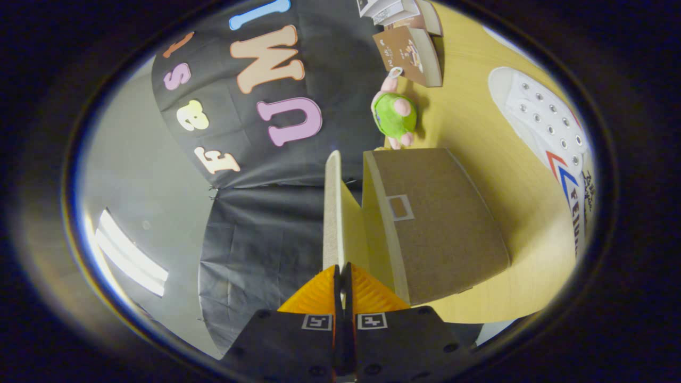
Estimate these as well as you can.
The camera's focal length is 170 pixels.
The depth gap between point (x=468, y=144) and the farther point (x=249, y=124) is fifty-five centimetres.
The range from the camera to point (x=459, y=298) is twenty-seven centimetres.
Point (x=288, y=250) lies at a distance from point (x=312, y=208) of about thirty-three centimetres.
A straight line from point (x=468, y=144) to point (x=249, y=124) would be ninety-nine centimetres long.
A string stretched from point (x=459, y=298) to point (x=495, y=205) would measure twenty-six centimetres.
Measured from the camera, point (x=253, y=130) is eighty-two centimetres away.
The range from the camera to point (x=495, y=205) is nineteen centimetres.
